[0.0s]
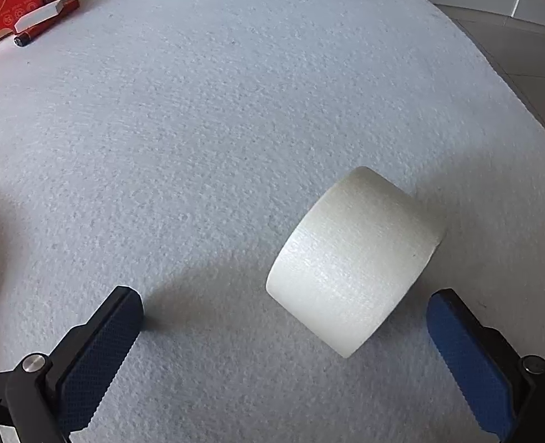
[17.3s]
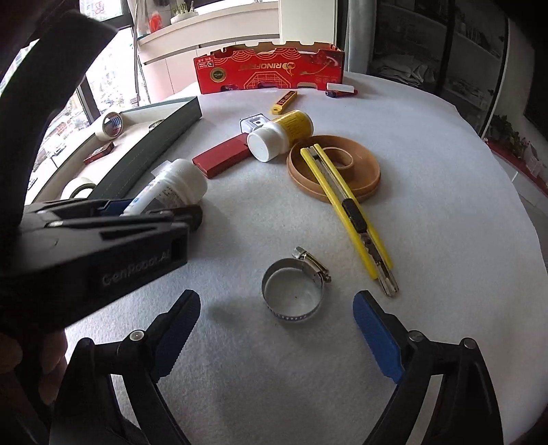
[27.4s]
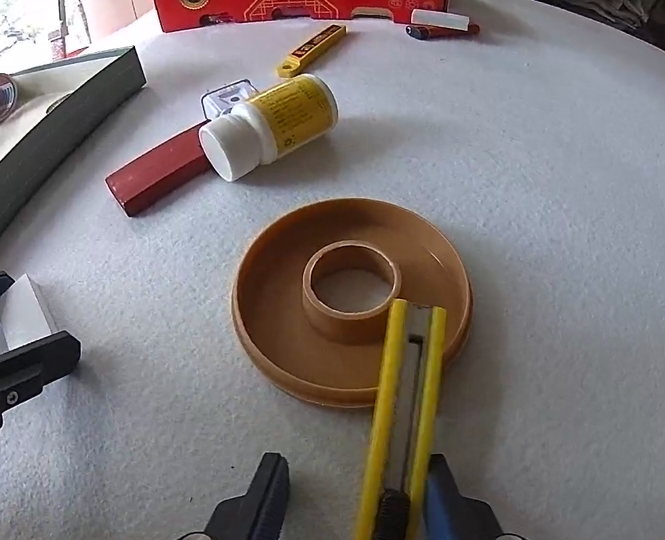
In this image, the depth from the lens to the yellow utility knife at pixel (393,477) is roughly 4.0 inches.
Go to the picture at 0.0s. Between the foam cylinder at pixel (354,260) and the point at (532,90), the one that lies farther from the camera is the point at (532,90).
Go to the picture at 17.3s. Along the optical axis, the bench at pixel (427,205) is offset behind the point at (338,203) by 0.8 inches.
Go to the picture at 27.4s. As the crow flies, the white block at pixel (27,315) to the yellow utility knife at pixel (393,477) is 6.4 inches.
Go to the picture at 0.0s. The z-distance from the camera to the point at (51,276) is 4.8 inches.
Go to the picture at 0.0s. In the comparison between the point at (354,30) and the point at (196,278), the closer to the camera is the point at (196,278).
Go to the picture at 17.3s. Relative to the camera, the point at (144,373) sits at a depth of 1.9 inches.
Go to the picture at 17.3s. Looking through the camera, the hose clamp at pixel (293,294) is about 4.7 inches away.
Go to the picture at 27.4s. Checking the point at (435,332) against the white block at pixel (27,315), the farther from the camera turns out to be the white block at pixel (27,315).
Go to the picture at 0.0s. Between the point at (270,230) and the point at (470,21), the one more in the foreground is the point at (270,230).
